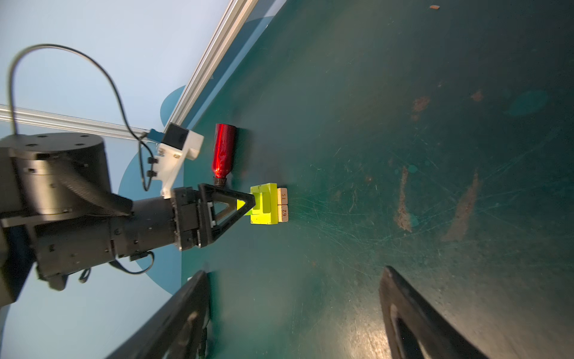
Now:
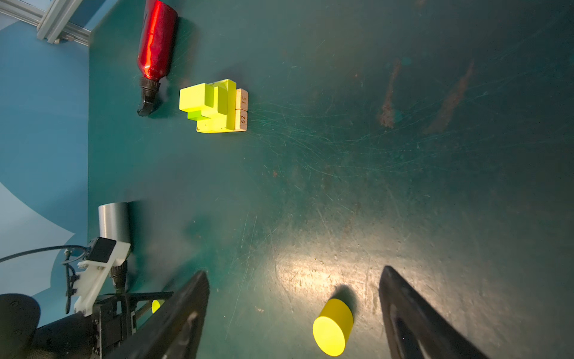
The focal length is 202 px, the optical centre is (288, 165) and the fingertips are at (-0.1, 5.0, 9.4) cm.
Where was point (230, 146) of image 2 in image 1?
[276, 235]
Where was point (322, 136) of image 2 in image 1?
[349, 233]
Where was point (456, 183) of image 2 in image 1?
[489, 300]
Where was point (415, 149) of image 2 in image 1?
[437, 256]
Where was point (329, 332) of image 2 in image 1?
out of view
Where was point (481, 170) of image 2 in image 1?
[514, 289]
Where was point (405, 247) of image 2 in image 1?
out of view
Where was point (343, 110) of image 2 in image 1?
[364, 210]
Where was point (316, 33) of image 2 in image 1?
[333, 142]
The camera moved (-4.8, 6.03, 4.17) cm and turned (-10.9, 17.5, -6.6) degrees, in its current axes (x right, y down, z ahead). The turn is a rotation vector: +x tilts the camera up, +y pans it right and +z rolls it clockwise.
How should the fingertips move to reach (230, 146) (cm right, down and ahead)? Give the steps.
Match in image 1: (276, 235)
Lens distortion: small, but non-square pixels can throw off triangulation
Estimated depth ~ 29.0 cm
Right of the camera ~ -8.3 cm
Down from the camera ~ -2.5 cm
From the fingertips = (right, down, depth) - fingertips = (-8.3, -2.5, 29.0) - (-0.1, 5.0, 9.4) = (-8.2, -7.5, 19.6) cm
Between the fingers? no
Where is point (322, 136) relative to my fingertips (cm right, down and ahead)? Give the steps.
Match in image 1: (349, 233)
Lens distortion: small, but non-square pixels can throw off triangulation
Estimated depth ~ 21.9 cm
Right of the camera ~ 3.7 cm
Down from the camera ~ -2.9 cm
From the fingertips = (right, down, depth) - fingertips = (3.7, -2.9, 21.9) - (-0.1, 5.0, 9.4) = (3.8, -7.9, 12.5) cm
Between the fingers? no
